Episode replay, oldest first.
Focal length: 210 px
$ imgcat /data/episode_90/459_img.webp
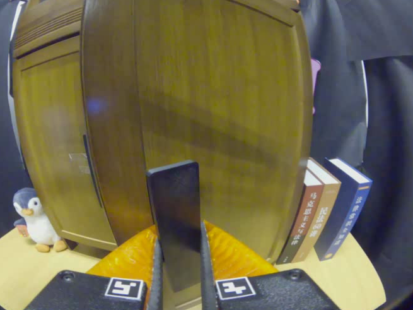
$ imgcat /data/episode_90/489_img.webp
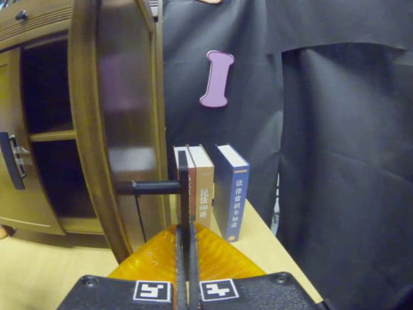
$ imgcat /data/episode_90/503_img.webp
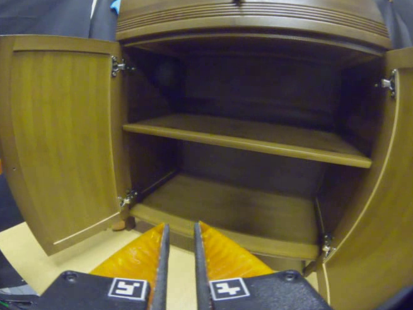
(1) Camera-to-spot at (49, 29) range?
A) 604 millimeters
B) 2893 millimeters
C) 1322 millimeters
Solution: A)
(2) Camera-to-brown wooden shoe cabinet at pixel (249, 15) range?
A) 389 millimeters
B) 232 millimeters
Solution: B)
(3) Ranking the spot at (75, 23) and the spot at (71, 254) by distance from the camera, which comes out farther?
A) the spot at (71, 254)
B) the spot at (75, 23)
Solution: B)
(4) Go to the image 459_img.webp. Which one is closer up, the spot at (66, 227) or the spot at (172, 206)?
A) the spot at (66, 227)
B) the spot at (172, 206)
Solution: B)
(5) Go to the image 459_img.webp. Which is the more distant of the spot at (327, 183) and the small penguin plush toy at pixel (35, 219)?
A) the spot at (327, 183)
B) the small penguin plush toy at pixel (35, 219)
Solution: B)
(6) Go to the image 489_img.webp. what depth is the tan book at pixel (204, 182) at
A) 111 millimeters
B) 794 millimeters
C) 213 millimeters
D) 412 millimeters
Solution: D)
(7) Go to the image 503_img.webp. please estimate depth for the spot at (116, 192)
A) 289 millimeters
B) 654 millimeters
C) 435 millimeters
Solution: C)
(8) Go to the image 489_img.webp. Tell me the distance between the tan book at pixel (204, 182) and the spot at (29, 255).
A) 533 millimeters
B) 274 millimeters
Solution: A)
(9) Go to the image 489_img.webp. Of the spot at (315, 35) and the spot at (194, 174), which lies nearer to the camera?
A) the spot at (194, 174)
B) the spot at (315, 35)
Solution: A)
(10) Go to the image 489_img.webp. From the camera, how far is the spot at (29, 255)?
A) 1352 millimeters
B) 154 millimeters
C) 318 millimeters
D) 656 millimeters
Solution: C)
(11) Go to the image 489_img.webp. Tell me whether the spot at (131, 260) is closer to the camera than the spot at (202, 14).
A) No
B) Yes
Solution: B)
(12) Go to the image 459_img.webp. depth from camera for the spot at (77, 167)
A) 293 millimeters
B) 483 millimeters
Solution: A)
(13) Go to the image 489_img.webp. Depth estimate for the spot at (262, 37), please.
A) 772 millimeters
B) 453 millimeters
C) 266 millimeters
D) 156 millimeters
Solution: A)
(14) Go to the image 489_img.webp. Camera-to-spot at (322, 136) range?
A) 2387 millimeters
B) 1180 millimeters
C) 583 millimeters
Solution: C)
